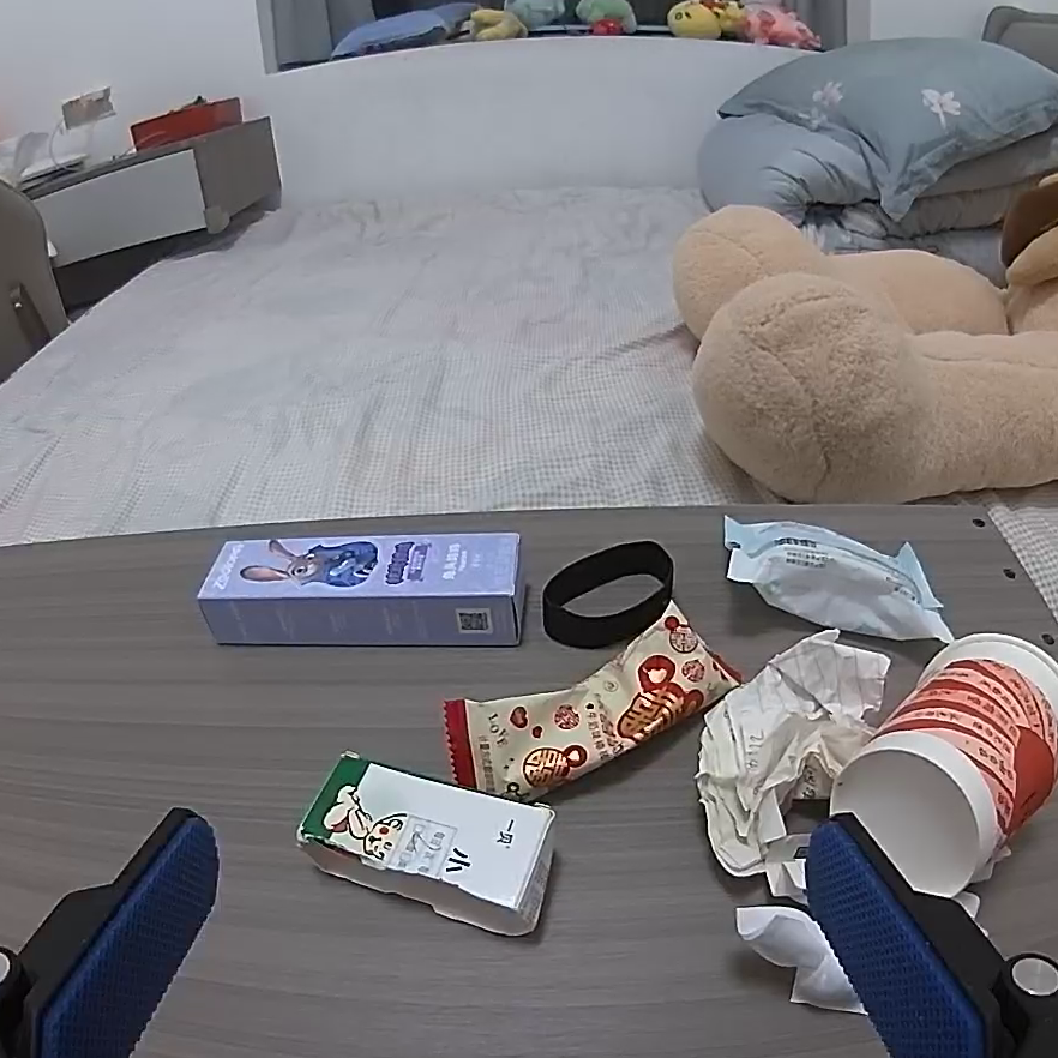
What is the direct line distance between the tipped red-and-white paper cup @ x=969, y=755 and the red-patterned snack wrapper @ x=596, y=709? Measure in centimetres. Number only.
13.9

Measure the straight-line distance from the small milk carton @ x=434, y=846 to the big teddy bear @ x=1051, y=277. Measure in centimetres. Number only.
89.2

Estimate the true distance between the purple box @ x=362, y=589 and the grey wooden table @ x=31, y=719. Measure in centimetres. Number only.
19.0

How wide should I open the fingers to get around the purple box? Measure in centimetres. Number only.
5.2

